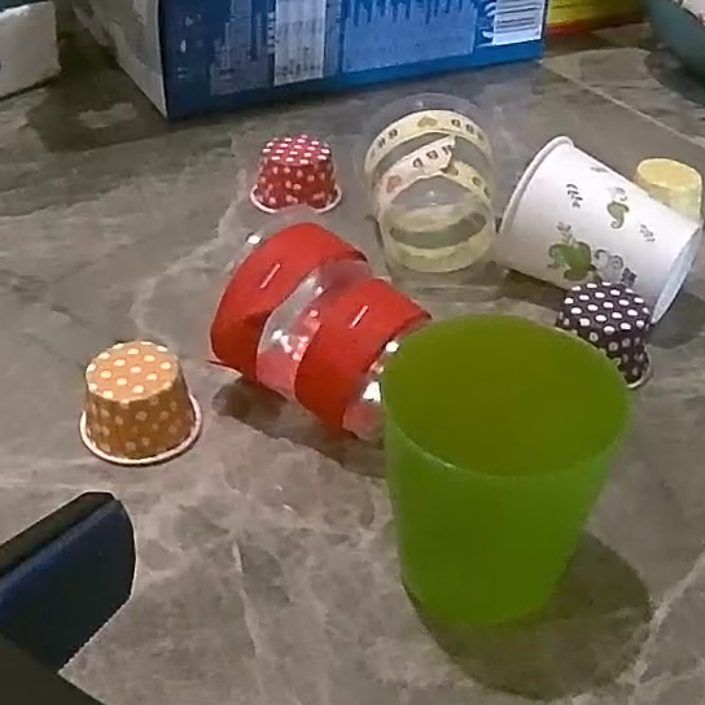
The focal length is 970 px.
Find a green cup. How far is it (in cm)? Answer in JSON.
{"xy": [504, 416], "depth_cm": 30.7}
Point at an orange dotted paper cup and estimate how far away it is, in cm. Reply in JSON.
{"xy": [136, 404], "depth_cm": 34.3}
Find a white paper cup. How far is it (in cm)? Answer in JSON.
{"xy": [576, 218], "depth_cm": 43.4}
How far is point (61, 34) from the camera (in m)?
0.697
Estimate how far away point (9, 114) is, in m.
0.603
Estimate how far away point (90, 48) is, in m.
0.693
